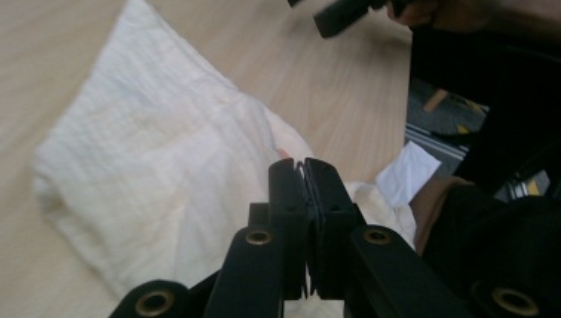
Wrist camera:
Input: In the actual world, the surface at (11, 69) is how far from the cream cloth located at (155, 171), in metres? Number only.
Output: 0.119
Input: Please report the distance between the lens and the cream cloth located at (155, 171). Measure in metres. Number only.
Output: 0.179
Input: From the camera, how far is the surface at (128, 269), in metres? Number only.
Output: 0.144
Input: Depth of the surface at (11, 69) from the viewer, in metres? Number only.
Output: 0.196
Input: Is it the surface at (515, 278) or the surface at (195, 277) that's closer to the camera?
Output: surface at (195, 277)
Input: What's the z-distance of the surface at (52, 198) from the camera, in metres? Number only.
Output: 0.155
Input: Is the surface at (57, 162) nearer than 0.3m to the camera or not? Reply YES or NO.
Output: YES
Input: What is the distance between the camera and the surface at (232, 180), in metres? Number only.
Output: 0.185
